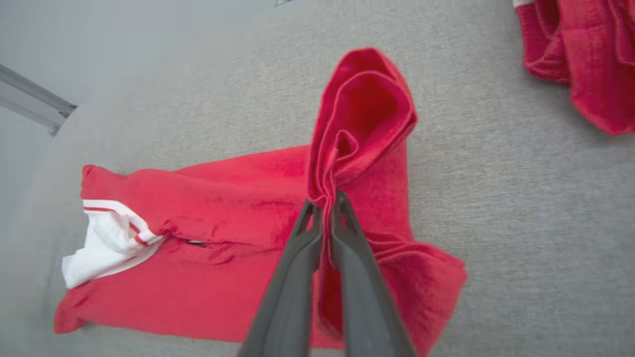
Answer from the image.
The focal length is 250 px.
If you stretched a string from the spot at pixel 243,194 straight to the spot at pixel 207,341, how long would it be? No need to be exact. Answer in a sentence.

The distance of the spot at pixel 243,194 from the spot at pixel 207,341 is about 12 cm.

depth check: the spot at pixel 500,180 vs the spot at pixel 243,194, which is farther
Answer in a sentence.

Between the spot at pixel 500,180 and the spot at pixel 243,194, the one lying at greater depth is the spot at pixel 243,194.

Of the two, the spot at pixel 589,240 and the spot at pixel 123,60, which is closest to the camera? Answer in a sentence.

Comparing how far the spot at pixel 589,240 and the spot at pixel 123,60 are from the camera, the nearer is the spot at pixel 589,240.

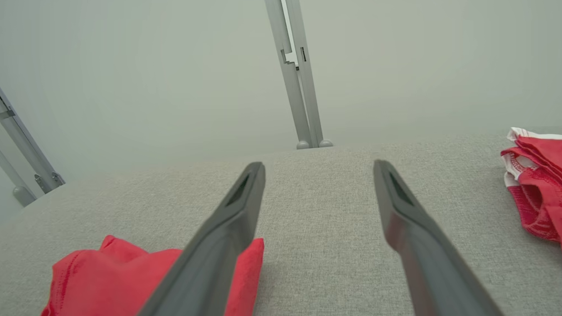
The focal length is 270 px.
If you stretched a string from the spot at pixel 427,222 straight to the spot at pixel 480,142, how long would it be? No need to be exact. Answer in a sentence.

The distance of the spot at pixel 427,222 from the spot at pixel 480,142 is about 39 cm.

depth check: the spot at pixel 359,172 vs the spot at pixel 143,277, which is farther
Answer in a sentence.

Between the spot at pixel 359,172 and the spot at pixel 143,277, the one lying at greater depth is the spot at pixel 359,172.

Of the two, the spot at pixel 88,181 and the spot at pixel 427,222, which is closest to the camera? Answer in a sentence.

Comparing how far the spot at pixel 88,181 and the spot at pixel 427,222 are from the camera, the nearer is the spot at pixel 427,222.

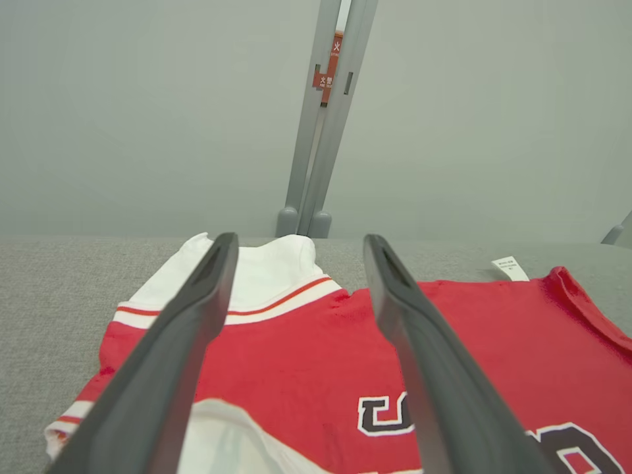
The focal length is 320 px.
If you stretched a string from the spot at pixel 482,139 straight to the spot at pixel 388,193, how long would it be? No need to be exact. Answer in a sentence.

The distance of the spot at pixel 482,139 from the spot at pixel 388,193 is about 21 cm.

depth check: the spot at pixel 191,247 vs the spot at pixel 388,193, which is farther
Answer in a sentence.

Between the spot at pixel 191,247 and the spot at pixel 388,193, the one lying at greater depth is the spot at pixel 388,193.

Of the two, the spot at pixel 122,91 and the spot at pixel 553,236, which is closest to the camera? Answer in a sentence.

Comparing how far the spot at pixel 122,91 and the spot at pixel 553,236 are from the camera, the nearer is the spot at pixel 122,91.

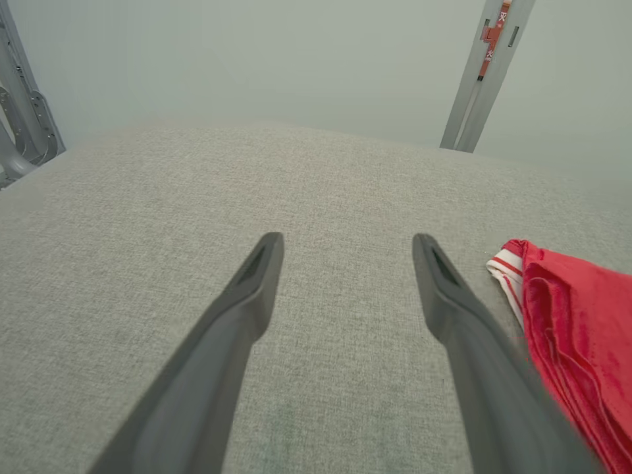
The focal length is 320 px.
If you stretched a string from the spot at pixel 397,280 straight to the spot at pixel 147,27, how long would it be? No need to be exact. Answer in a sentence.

The distance of the spot at pixel 397,280 from the spot at pixel 147,27 is about 76 cm.

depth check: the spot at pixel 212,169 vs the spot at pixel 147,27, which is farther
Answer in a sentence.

Between the spot at pixel 212,169 and the spot at pixel 147,27, the one lying at greater depth is the spot at pixel 147,27.

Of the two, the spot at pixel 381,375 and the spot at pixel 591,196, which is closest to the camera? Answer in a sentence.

Comparing how far the spot at pixel 381,375 and the spot at pixel 591,196 are from the camera, the nearer is the spot at pixel 381,375.

